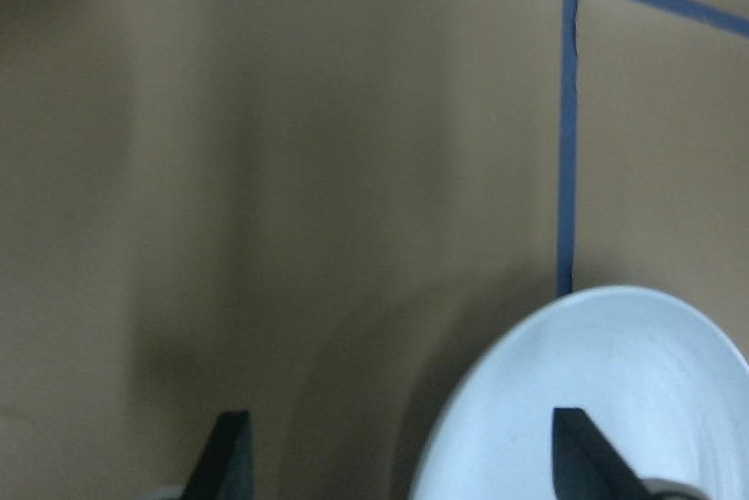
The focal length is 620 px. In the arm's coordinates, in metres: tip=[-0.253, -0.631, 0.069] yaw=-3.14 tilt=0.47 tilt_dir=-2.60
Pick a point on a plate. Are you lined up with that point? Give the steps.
Plate: at (615, 408)
Where the gripper would land: (313, 393)
Gap right in the image ~ 0.144 m
Gap up in the image ~ -0.018 m
Image right, in the arm's axes = (cos(yaw), sin(yaw)) = (cos(-3.14), sin(-3.14)) = (-1.000, -0.002)
Image up, in the arm's axes = (-sin(yaw), cos(yaw)) = (0.002, -1.000)
Move = gap right * image right + gap up * image up = 0.144 * (-1.000, -0.002) + (-0.018) * (0.002, -1.000) = (-0.144, 0.018) m
Target = tip + move = (-0.253, -0.631) + (-0.144, 0.018) = (-0.397, -0.613) m
Distance to move = sqrt((-0.144)**2 + 0.018**2) = 0.145 m
Lined up (within 0.02 m)? 0.145 >= 0.02, so no
